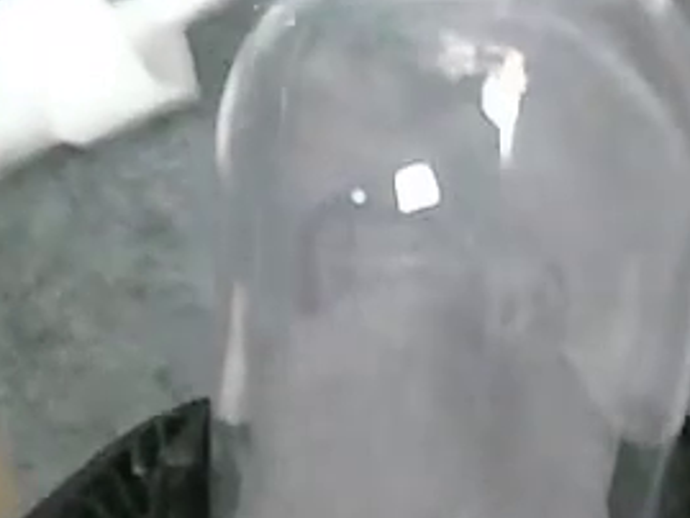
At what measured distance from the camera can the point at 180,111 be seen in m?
0.168

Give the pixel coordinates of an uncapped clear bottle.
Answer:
(455, 226)

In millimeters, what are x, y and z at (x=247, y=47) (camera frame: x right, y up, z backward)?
(-14, 30, -164)

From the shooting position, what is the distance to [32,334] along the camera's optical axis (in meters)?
0.183

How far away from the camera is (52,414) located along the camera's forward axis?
0.189 meters

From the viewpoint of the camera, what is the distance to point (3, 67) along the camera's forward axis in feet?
0.513

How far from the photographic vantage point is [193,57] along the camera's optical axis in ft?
0.543

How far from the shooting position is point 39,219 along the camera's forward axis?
0.176 m

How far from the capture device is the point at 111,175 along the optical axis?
0.569 feet

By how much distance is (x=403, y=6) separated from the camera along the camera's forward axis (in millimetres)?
159
